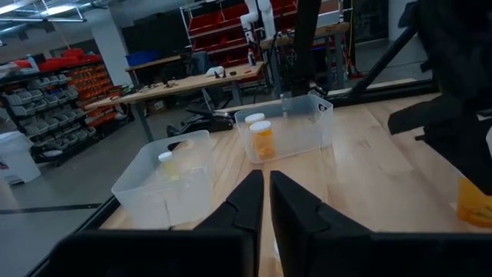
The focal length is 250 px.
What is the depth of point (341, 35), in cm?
230.6
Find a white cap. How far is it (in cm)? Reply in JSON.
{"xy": [258, 127], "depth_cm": 50.8}
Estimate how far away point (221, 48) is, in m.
3.458
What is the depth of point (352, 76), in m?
3.708
